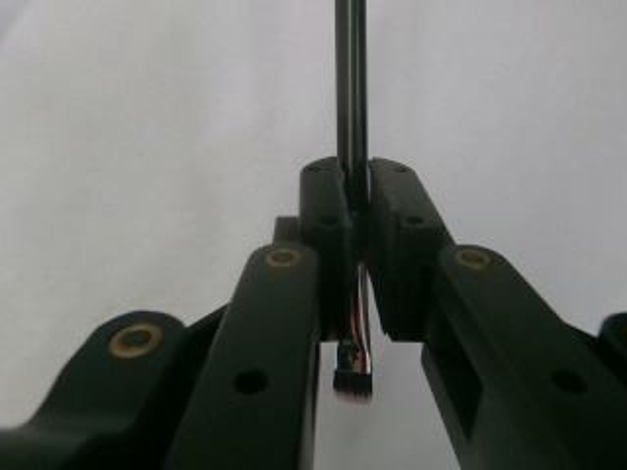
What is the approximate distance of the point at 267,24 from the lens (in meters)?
0.17

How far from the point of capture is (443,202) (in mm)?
165

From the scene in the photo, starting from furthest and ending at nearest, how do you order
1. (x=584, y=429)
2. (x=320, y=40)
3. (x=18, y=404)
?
(x=320, y=40) > (x=18, y=404) > (x=584, y=429)

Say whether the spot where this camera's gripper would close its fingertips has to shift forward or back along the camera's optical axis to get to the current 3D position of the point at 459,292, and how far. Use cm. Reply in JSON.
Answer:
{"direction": "back", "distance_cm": 3.7}

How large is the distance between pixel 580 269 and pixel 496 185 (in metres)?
0.05

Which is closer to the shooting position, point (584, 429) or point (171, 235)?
point (584, 429)

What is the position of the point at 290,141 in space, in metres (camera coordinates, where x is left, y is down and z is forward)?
(0.009, -0.037, 0.168)

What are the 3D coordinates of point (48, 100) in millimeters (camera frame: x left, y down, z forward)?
(103, -52, 168)

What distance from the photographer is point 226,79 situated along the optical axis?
6.74 inches

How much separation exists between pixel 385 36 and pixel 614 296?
0.14m

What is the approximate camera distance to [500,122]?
0.17 metres

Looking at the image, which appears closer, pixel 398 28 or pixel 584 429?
pixel 584 429

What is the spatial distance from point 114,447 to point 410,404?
0.13m

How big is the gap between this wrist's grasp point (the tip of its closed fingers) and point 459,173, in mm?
80

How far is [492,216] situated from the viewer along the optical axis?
16.5 centimetres

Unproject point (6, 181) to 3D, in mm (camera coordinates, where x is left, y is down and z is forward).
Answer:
(114, -20, 162)

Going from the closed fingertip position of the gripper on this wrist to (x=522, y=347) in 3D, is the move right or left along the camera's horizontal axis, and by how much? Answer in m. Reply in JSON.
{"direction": "right", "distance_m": 0.020}

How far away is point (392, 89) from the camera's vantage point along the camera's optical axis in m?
0.17

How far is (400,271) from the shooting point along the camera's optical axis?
0.281 ft

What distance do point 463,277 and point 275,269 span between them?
3.3 centimetres

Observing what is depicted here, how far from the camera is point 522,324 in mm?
63

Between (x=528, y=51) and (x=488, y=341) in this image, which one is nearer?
(x=488, y=341)

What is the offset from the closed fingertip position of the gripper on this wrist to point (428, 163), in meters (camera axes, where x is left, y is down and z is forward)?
(-0.037, -0.024, 0.060)

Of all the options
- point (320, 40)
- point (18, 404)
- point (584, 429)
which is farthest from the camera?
point (320, 40)

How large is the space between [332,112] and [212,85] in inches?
1.92

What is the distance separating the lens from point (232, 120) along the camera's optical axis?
16.8 cm
